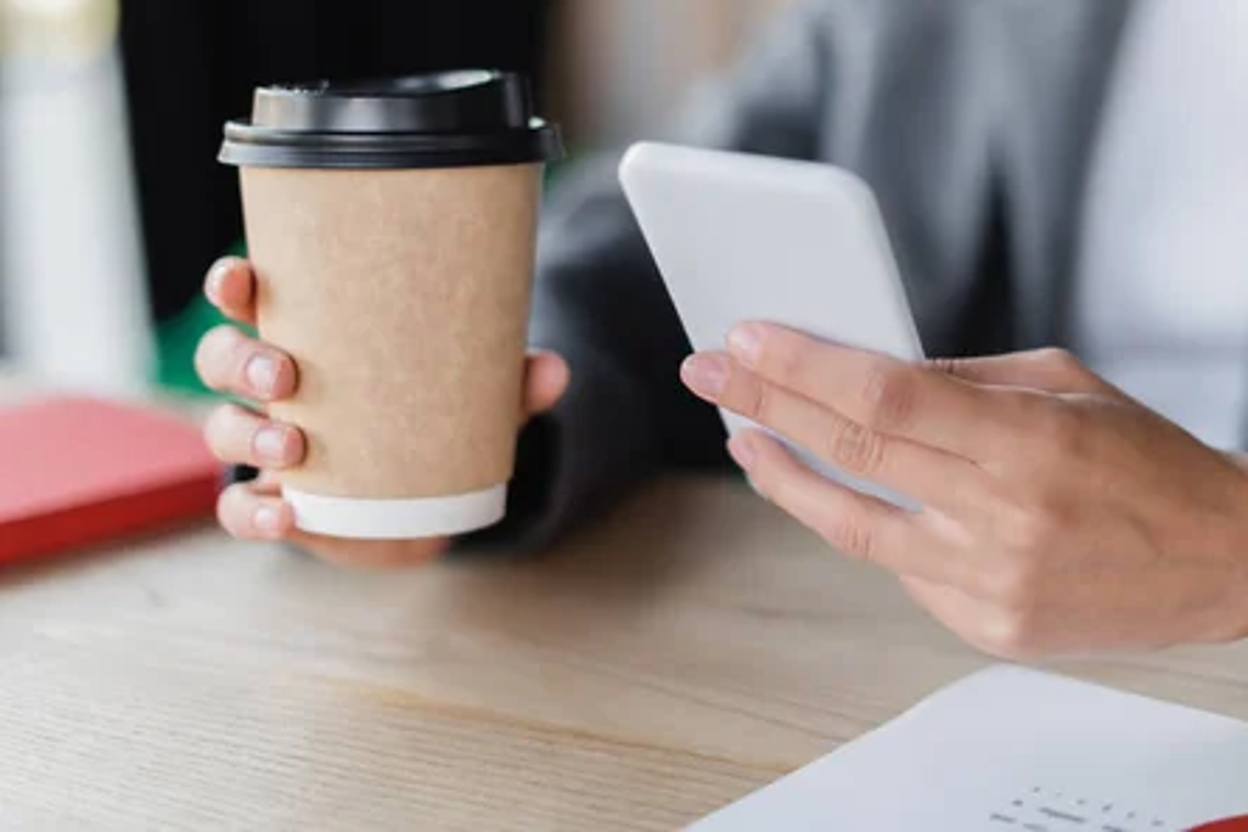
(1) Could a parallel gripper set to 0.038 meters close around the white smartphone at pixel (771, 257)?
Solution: nope
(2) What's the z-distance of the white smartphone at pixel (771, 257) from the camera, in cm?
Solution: That's 72.5 centimeters.
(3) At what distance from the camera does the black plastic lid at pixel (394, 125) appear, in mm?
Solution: Looks like 741 millimeters.
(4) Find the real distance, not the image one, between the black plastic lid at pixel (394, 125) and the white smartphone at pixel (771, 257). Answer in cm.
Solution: Roughly 10.4 centimeters in a straight line.
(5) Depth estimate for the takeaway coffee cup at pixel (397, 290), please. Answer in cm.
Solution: 75.7 centimeters.
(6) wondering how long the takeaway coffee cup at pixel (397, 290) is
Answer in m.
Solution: I'd guess 0.121 meters.
